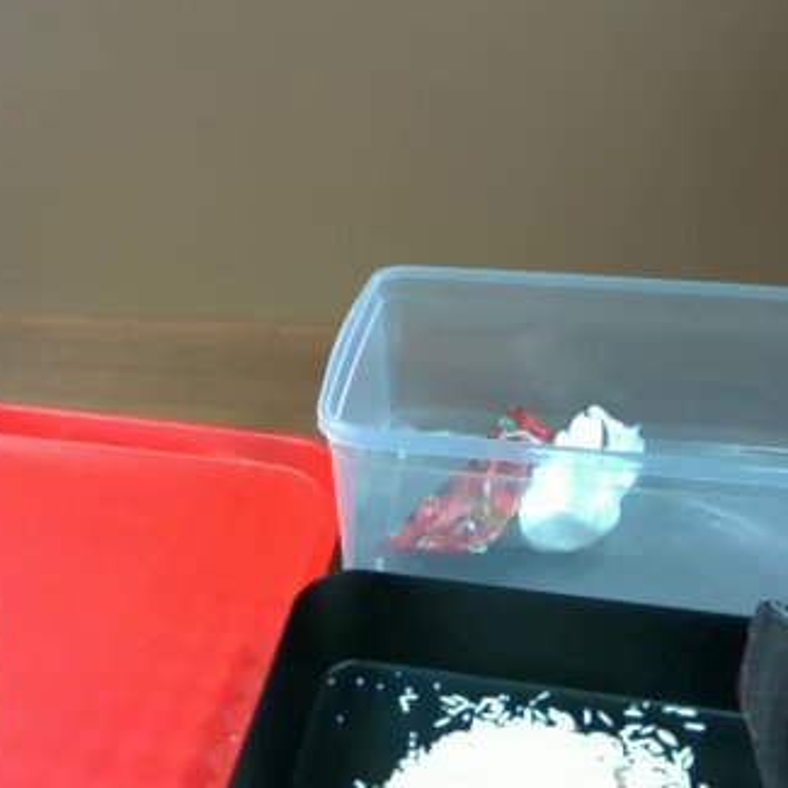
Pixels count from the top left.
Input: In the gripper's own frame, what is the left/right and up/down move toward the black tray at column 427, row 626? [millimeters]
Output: Right 25 millimeters / down 163 millimeters
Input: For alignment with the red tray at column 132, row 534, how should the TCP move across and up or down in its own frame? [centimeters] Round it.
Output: Left 12 centimeters / down 18 centimeters
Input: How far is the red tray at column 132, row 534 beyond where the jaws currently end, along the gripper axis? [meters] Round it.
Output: 0.25 meters
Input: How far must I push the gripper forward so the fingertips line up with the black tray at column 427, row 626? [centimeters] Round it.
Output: 17 centimeters
